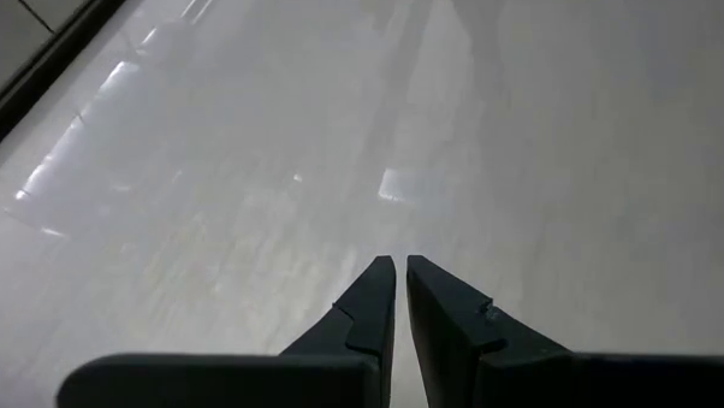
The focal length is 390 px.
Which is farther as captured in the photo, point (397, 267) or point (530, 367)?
point (397, 267)

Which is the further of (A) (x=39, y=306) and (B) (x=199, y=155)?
(B) (x=199, y=155)

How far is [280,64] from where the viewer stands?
0.375 meters

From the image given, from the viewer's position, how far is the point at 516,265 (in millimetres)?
266

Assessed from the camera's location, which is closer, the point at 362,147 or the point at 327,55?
the point at 362,147

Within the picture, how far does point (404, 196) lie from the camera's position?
0.973ft

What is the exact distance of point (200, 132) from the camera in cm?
33.6

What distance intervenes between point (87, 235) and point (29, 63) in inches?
8.01

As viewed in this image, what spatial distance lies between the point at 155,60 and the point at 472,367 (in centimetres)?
42.8

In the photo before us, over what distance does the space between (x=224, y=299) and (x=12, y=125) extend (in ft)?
0.903

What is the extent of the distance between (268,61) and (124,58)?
0.148 metres

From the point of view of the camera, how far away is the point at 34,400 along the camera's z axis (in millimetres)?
234

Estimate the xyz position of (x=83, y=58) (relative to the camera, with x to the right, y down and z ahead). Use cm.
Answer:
(-28.1, -14.7, 39.2)

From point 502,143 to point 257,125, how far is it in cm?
20.6

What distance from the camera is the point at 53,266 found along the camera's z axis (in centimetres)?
27.8

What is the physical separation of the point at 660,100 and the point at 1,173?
56.1 cm

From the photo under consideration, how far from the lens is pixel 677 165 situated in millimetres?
300

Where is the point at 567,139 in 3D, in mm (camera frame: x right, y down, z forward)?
(167, -53, 317)

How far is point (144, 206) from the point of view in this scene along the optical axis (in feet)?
0.990

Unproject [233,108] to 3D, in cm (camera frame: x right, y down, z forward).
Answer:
(-11.4, -8.5, 34.9)

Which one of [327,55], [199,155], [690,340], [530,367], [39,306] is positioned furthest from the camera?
[327,55]

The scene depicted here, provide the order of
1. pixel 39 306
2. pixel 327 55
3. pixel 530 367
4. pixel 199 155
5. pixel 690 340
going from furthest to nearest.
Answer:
1. pixel 327 55
2. pixel 199 155
3. pixel 39 306
4. pixel 690 340
5. pixel 530 367

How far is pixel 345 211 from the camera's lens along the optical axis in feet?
0.960
